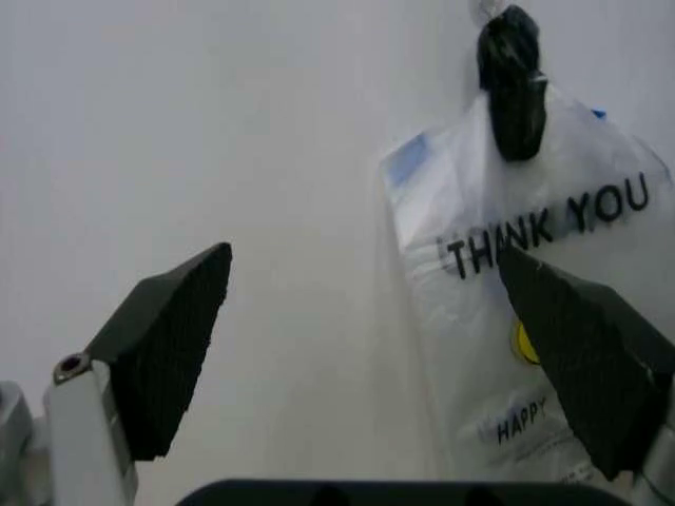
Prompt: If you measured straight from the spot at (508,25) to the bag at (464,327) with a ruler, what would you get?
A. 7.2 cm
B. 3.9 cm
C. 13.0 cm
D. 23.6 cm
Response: D

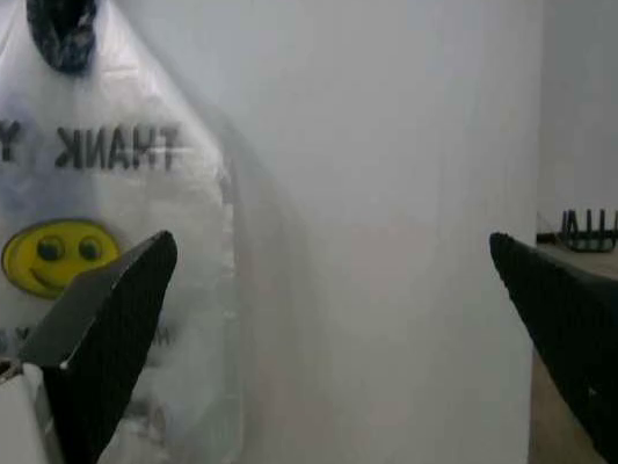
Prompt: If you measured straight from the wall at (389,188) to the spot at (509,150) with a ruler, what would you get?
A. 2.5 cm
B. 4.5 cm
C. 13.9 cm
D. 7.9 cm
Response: C

